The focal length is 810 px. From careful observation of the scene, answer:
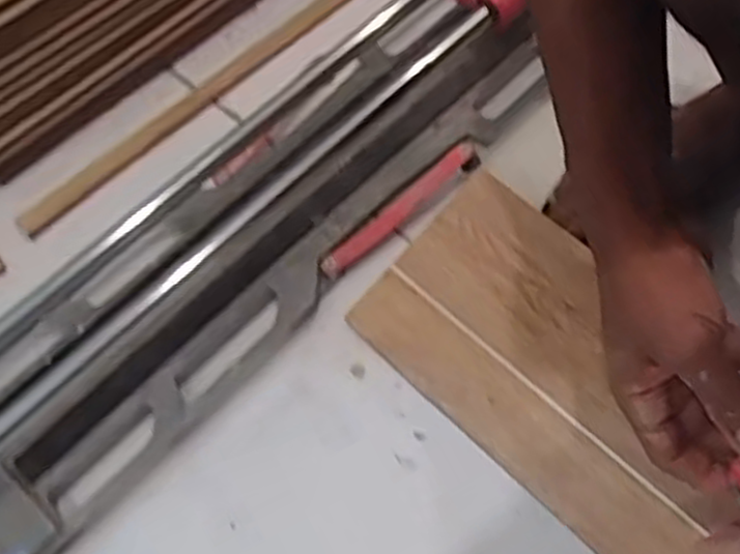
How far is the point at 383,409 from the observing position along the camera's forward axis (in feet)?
1.809

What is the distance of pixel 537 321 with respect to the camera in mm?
546

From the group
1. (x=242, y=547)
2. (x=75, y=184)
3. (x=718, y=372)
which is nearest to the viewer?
(x=718, y=372)

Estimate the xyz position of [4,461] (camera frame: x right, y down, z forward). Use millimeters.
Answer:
(-223, 116, 547)

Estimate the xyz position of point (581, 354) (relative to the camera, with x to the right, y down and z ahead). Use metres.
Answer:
(0.144, 0.052, 0.527)

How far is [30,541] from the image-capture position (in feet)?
1.732

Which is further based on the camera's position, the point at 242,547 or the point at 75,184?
the point at 75,184

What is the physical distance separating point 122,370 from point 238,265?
10.5 cm

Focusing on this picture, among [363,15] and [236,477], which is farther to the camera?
[363,15]

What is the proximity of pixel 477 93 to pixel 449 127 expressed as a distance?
38 millimetres

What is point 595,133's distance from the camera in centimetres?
38.7

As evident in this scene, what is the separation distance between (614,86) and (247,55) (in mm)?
414

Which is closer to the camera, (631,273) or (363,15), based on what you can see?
(631,273)

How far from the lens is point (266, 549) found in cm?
52.5

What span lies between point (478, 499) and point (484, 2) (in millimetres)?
358

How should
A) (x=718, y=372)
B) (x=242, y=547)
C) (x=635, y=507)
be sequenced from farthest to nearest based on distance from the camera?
(x=242, y=547), (x=635, y=507), (x=718, y=372)

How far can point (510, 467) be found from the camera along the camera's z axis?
506 millimetres

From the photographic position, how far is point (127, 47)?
69.5cm

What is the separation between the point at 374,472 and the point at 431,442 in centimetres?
4.2

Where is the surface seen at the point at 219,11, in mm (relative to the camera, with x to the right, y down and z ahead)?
(-123, -227, 731)

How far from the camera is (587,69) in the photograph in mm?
384

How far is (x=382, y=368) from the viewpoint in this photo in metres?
0.564

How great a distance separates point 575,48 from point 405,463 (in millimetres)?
288
